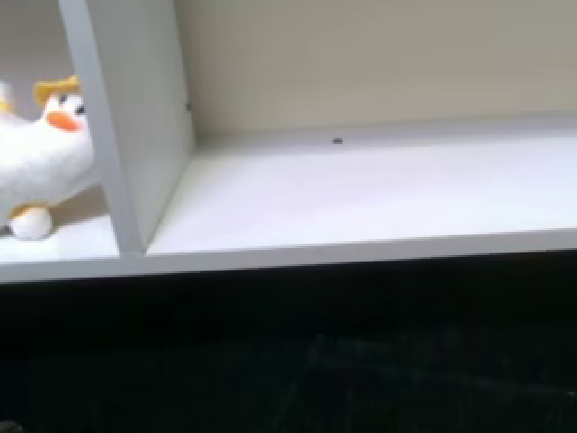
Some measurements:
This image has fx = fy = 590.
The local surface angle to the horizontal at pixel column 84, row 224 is 0°.
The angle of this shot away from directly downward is 65°.
